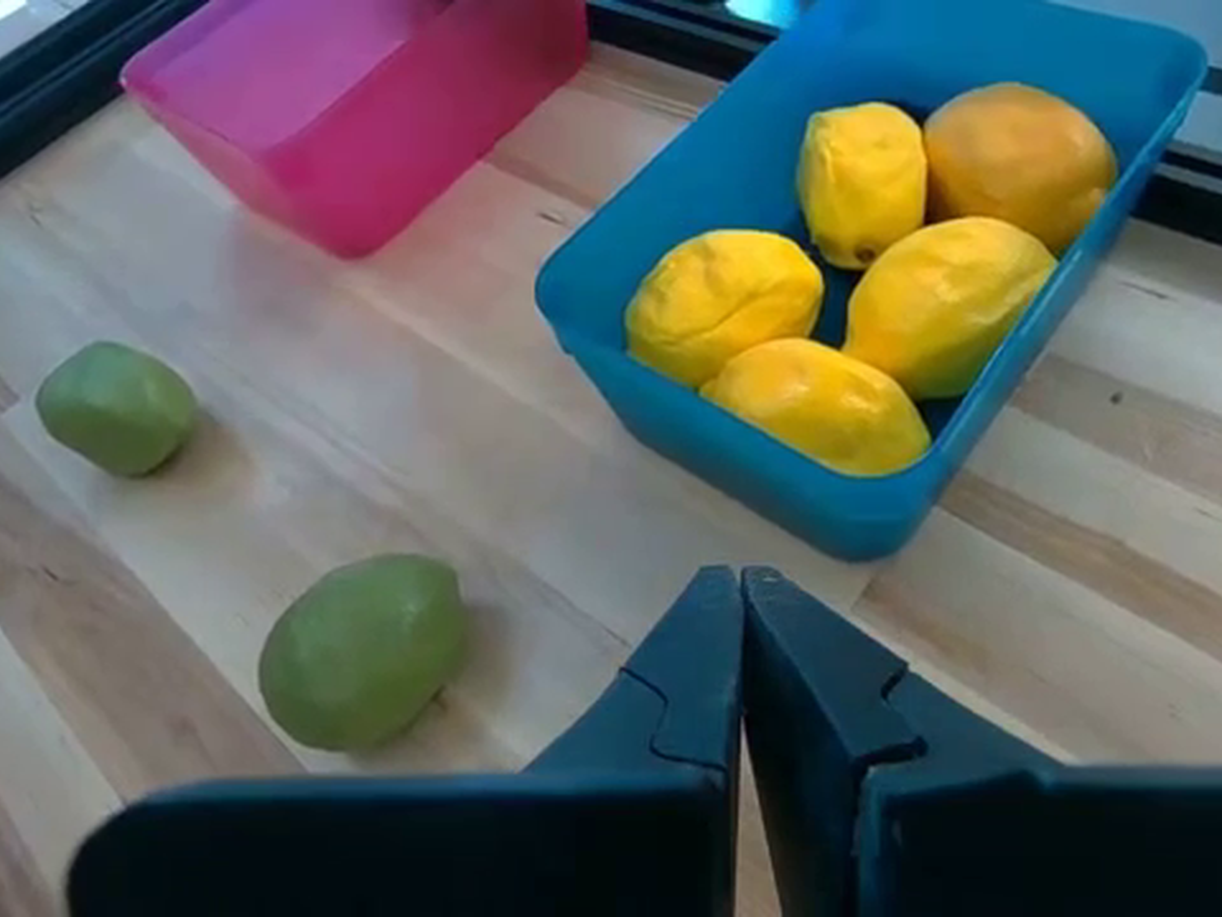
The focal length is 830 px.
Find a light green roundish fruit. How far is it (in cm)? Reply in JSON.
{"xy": [370, 635], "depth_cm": 22.3}
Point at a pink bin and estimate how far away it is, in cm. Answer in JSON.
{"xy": [337, 100], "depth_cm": 32.7}
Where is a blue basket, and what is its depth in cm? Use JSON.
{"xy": [902, 52], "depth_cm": 30.2}
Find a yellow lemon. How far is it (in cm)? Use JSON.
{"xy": [805, 393], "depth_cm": 22.5}
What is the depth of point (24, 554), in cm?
30.9
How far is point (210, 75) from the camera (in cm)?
39.3
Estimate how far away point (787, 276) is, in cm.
26.1
